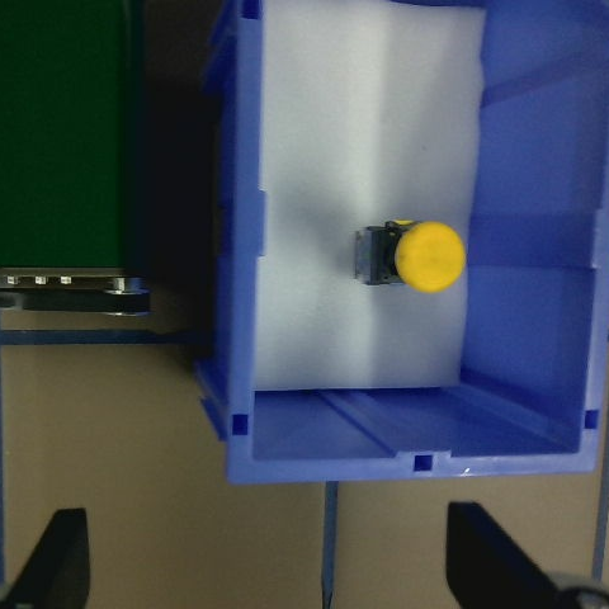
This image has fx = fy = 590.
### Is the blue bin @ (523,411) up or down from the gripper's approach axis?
Down

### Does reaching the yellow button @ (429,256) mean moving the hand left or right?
Right

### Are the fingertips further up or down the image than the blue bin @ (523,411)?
Down

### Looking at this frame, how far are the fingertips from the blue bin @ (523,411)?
Approximately 10.1 inches

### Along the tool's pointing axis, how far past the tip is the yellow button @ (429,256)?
Approximately 6.5 inches

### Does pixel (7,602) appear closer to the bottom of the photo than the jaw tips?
Yes

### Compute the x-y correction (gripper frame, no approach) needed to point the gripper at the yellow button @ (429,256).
Right: 3.9 inches, then up: 2.6 inches

